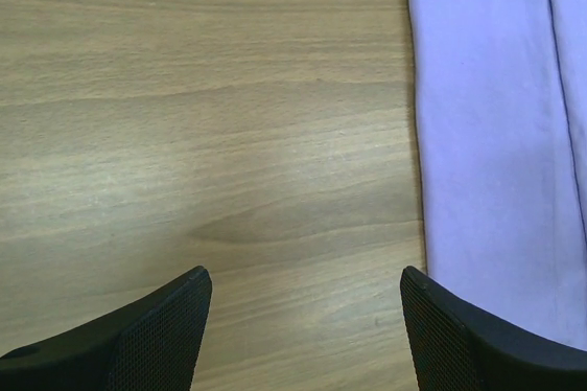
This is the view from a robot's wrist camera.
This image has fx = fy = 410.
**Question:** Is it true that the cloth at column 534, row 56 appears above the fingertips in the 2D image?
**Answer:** yes

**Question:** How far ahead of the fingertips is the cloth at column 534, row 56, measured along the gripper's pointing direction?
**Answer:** 20.2 cm

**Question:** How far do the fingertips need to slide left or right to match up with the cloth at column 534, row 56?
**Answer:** right by 16.3 cm

